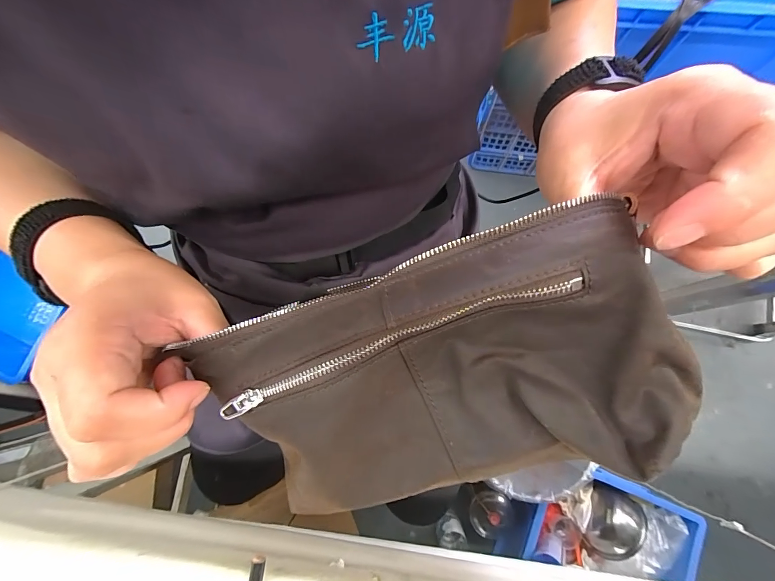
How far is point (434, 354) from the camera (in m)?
0.13
